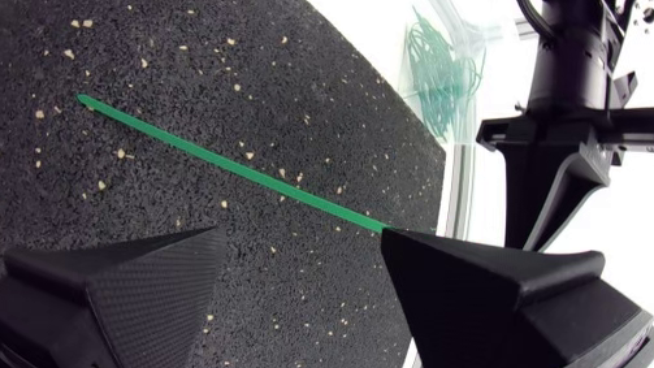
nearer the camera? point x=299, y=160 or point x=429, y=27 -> Point x=299, y=160.
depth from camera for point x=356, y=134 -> About 11.7 in.
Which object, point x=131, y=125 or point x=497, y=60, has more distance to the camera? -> Point x=497, y=60.
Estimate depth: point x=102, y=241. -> About 5.1 in.
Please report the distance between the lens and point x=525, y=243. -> About 5.2 in.
